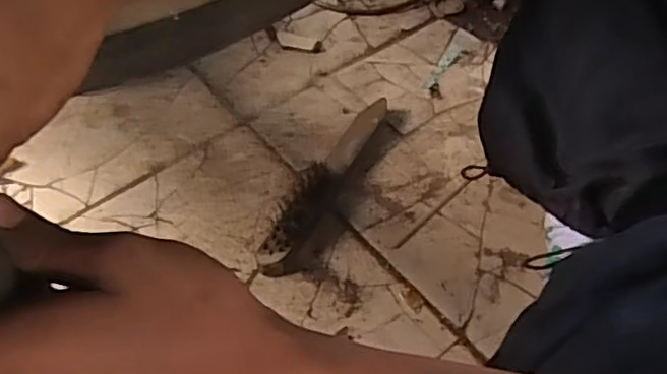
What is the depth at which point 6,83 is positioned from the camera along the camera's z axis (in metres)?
0.18

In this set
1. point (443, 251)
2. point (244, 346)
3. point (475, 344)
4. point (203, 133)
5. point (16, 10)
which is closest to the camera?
point (16, 10)

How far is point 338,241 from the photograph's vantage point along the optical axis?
61.9cm

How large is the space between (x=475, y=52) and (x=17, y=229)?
0.63m

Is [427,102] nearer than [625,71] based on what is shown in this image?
No

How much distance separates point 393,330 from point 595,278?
0.20 m

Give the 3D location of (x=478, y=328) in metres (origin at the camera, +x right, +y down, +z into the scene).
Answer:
(0.122, 0.119, 0.545)

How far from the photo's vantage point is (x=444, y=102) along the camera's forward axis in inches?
28.39

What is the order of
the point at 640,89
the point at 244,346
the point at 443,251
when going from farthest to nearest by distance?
the point at 443,251
the point at 640,89
the point at 244,346

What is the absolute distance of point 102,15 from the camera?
0.19m

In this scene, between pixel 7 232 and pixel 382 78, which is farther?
pixel 382 78

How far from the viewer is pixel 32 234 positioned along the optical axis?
0.25 meters

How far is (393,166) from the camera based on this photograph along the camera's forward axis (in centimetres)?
67.0

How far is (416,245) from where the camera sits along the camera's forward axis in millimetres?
604

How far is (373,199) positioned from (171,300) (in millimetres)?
429

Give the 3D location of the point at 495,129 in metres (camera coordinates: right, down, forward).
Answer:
(0.141, -0.050, 0.564)

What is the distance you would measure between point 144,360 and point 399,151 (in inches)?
19.22

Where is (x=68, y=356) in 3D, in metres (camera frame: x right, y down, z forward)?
(-0.087, 0.056, 0.213)

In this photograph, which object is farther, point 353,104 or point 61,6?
point 353,104

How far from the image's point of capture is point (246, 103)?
2.433ft

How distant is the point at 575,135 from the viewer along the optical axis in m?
0.50

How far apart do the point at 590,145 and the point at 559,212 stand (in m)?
0.06

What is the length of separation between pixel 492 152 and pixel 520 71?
0.250 ft
